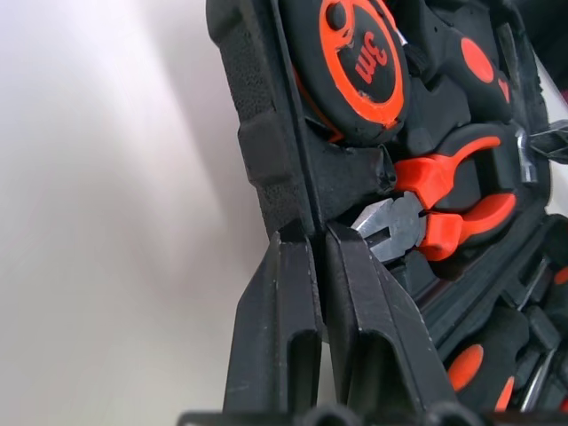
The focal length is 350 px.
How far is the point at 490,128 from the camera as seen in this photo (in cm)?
16.5

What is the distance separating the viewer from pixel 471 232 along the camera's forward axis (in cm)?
14.9

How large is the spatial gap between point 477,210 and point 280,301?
13.3 centimetres

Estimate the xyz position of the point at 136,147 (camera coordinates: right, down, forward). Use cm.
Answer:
(-5.2, -2.4, 12.4)

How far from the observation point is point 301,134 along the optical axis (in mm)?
95

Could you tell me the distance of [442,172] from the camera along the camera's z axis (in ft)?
0.446

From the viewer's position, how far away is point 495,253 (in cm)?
16.0

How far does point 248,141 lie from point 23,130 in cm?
6.9

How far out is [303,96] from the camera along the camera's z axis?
0.100 meters

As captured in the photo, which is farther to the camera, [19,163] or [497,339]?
[497,339]

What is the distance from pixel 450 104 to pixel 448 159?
0.027m

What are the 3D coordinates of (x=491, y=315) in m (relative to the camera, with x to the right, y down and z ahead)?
(0.093, 0.045, 0.155)

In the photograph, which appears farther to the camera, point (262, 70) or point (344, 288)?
point (262, 70)

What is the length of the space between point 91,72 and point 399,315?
13.0 centimetres

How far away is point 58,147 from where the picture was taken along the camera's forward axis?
0.357ft

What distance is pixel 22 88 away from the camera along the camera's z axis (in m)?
0.110

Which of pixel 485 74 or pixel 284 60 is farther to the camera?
pixel 485 74

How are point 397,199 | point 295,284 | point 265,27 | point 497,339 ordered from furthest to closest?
point 497,339, point 397,199, point 265,27, point 295,284

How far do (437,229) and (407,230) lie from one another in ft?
0.057

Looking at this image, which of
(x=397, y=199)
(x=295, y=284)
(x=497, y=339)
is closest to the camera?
(x=295, y=284)

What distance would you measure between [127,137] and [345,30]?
0.081 metres

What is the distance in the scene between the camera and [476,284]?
0.147 meters

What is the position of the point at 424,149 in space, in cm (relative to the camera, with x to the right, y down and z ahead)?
(5.5, -2.6, 13.7)
